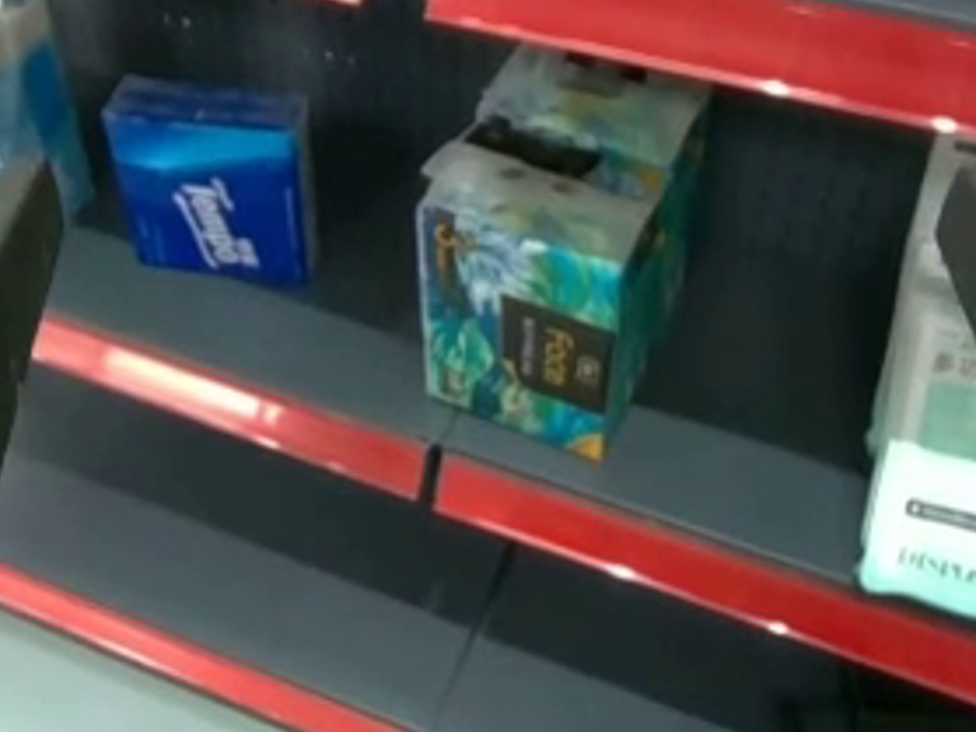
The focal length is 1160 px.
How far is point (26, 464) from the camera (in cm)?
118.5
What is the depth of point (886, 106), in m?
0.464
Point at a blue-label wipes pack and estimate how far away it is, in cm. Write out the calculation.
Position in the image: (208, 145)
Edge pixels: (117, 168), (308, 193)
Apparent size = √((308 − 117)² + (193 − 168)²) = 193 px
Actual size ≈ 13.8 cm
Distance = focal length × actual size / apparent size = 1160 × 13.8 / 193 = 82.9 cm
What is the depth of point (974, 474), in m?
0.693
